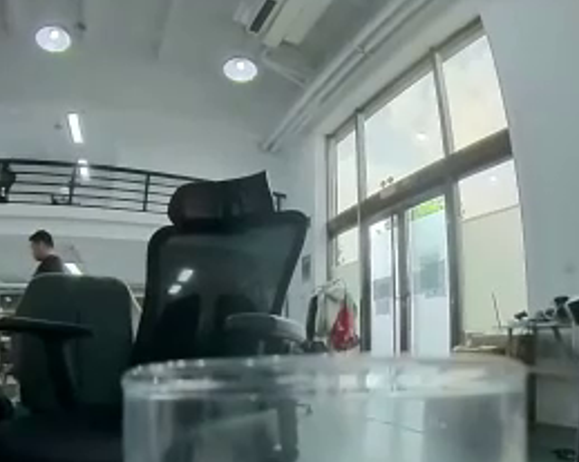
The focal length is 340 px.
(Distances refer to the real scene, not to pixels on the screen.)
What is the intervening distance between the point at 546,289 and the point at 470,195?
1449 millimetres

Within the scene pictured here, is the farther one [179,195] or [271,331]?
[179,195]

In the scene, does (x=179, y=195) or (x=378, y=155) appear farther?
(x=378, y=155)

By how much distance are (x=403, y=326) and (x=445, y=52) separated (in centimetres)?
354.2

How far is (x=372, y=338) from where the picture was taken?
4.39 metres

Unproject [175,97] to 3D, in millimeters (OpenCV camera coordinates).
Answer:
(-2032, -2489, 6223)

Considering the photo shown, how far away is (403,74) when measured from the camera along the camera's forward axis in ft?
15.39

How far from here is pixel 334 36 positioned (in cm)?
526.2

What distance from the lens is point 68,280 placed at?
0.90 metres

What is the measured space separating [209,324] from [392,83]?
501.8cm

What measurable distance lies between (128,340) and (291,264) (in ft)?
1.71

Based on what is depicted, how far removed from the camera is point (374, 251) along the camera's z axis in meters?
4.69

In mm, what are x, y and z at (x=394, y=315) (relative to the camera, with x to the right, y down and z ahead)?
(1339, 1036, 4069)

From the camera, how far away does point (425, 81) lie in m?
4.36

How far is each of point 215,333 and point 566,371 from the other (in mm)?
2377

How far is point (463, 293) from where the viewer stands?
10.617 ft

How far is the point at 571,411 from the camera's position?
166.1 centimetres

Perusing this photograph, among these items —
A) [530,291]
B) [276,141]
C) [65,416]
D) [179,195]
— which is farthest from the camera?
[276,141]

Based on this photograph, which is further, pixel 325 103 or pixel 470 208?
pixel 325 103

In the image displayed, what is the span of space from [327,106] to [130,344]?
5457 millimetres

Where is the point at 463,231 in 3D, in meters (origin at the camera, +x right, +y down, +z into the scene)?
(1.839, -0.077, 3.411)

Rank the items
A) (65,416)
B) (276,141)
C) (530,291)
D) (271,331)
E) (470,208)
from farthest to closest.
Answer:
(276,141) > (470,208) > (530,291) > (65,416) > (271,331)

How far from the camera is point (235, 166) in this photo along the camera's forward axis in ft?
21.61
